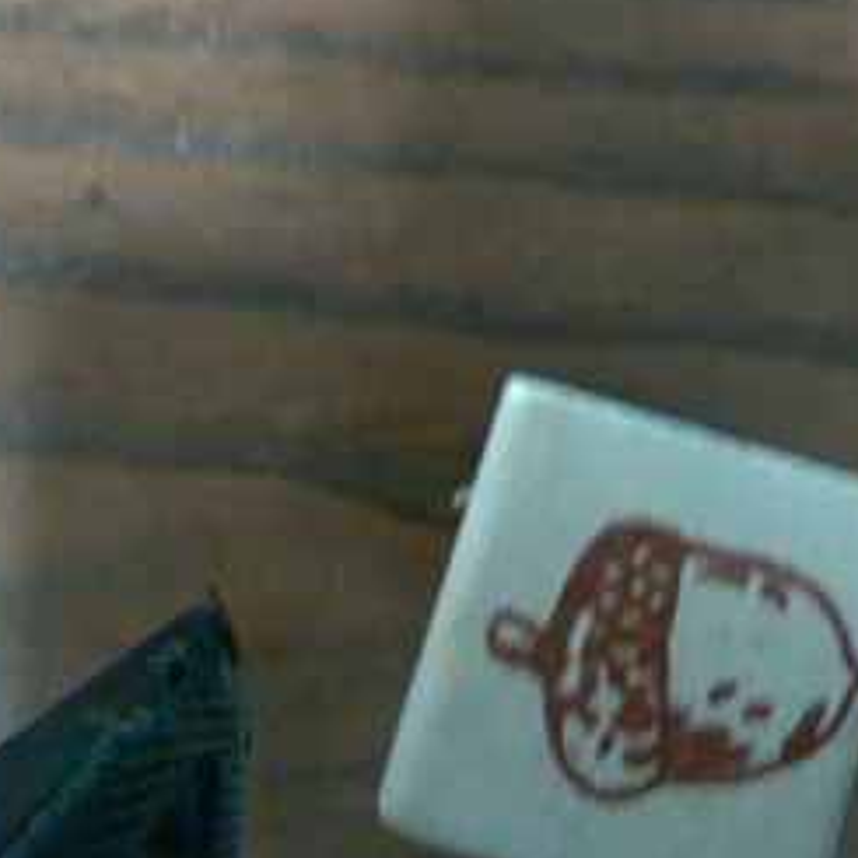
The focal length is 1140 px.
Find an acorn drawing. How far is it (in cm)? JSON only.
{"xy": [688, 656], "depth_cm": 7.7}
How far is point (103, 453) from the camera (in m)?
0.104
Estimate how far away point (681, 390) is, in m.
0.108
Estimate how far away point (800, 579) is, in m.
0.078
